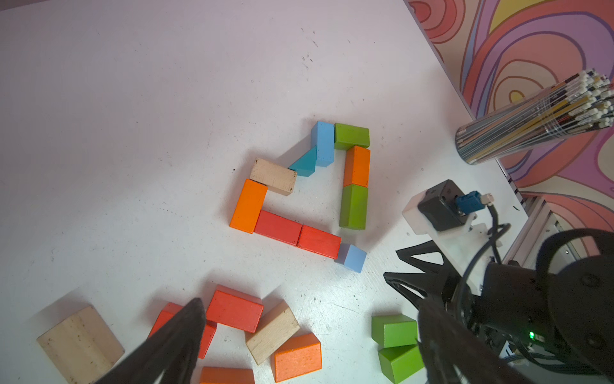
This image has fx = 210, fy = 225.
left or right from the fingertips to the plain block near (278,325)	Left
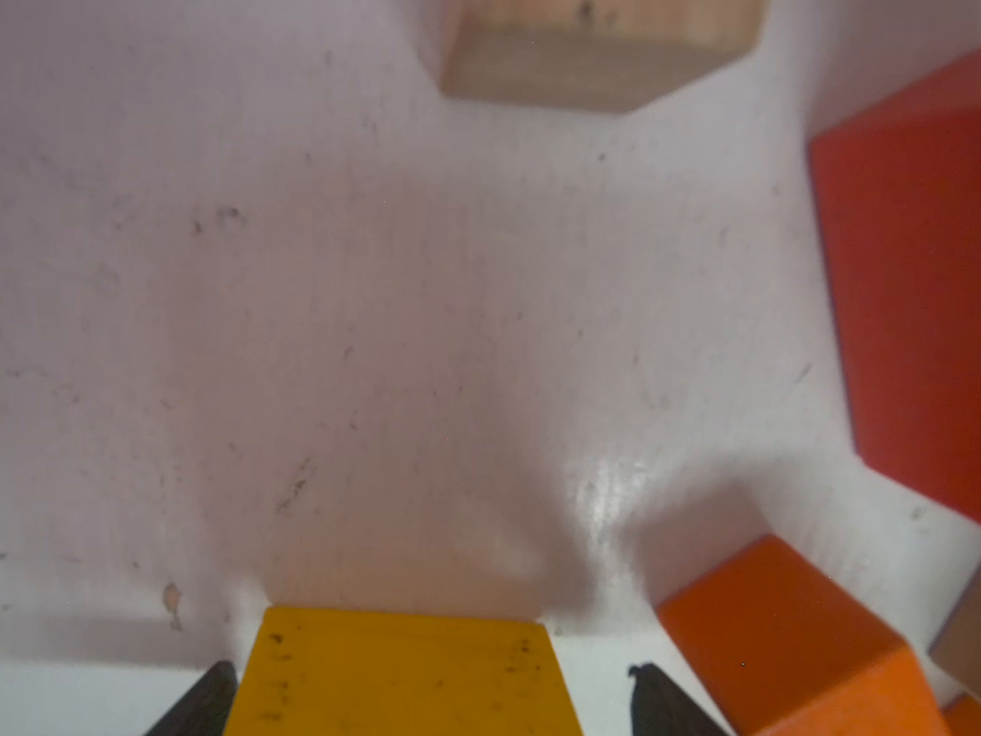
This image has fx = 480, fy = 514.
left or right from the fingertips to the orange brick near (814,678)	Right
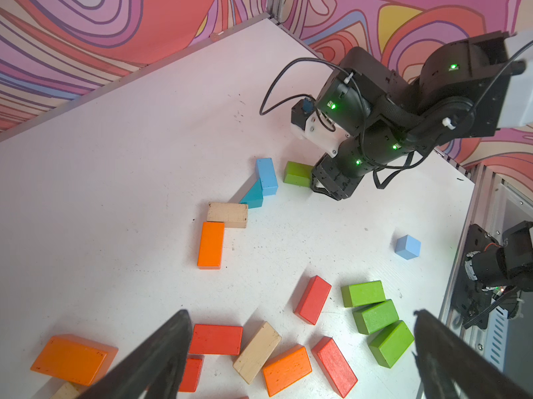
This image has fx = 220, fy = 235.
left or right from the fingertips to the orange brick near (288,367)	Left
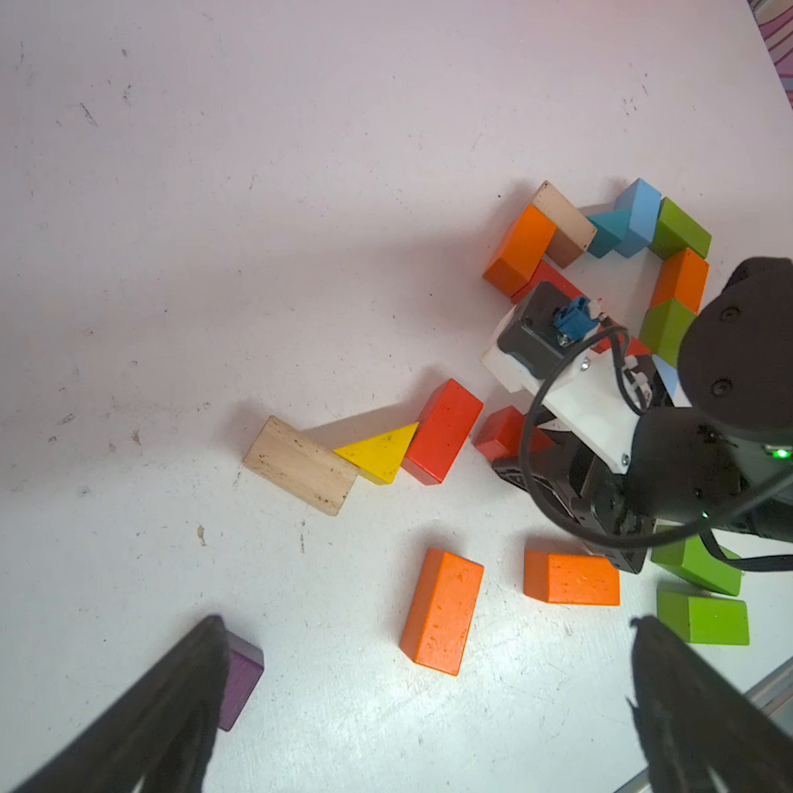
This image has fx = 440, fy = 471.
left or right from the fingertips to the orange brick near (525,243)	Right
